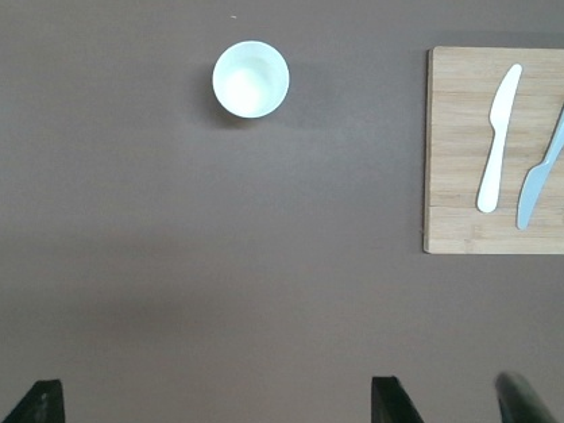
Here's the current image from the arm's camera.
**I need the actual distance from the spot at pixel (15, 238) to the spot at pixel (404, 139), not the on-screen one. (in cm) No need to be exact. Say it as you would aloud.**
Forty-six centimetres.

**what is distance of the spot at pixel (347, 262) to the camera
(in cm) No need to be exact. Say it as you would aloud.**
Sixty-two centimetres.

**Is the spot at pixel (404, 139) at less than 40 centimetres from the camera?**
No.

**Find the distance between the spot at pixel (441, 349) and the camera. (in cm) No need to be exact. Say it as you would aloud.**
Sixty-four centimetres.

